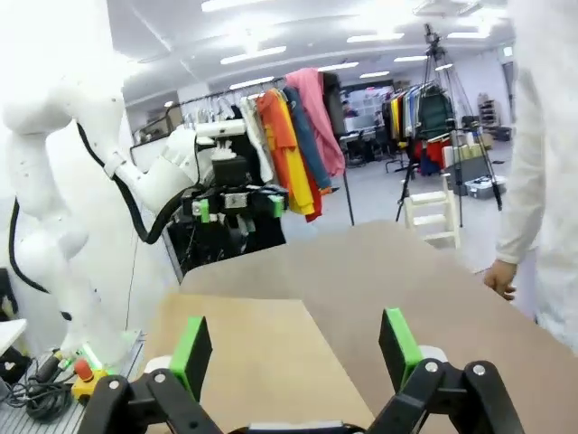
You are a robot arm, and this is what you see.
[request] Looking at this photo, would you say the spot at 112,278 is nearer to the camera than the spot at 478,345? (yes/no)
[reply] No.
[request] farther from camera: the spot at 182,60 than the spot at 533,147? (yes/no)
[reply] Yes.
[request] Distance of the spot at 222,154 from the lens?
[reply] 52 cm.
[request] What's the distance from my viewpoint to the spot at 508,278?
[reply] 50 cm.
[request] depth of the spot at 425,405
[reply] 8 cm.
